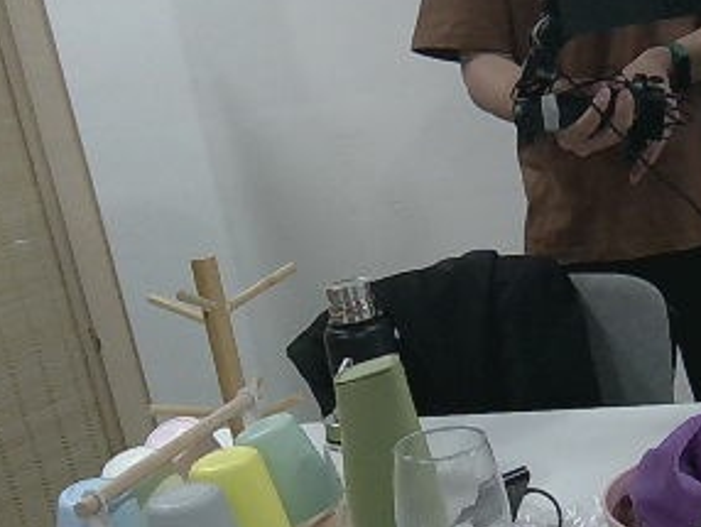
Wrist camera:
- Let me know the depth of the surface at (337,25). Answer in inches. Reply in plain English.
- The z-distance from the camera to the surface at (337,25) is 103.2 inches.
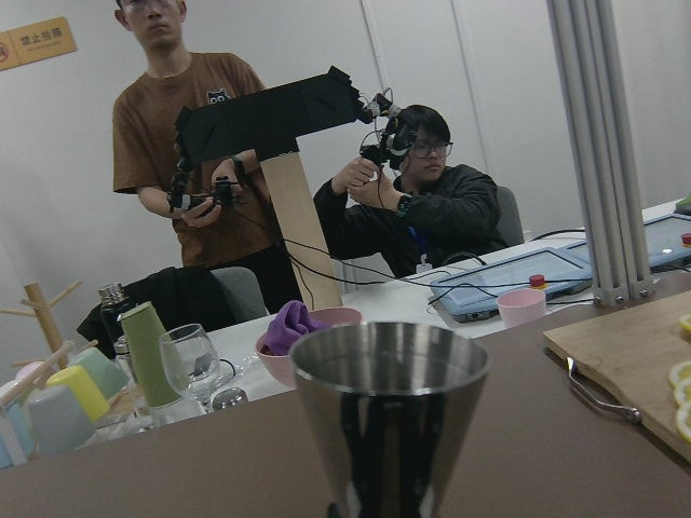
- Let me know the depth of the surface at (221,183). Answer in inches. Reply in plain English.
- The z-distance from the camera to the surface at (221,183) is 55.2 inches.
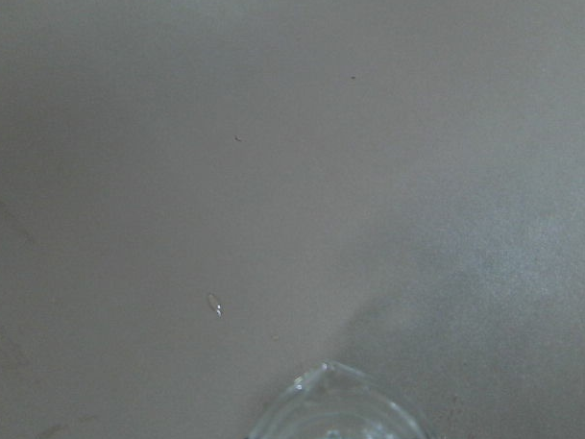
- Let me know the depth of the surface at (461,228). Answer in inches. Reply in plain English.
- The z-distance from the camera to the surface at (461,228) is 10.5 inches.
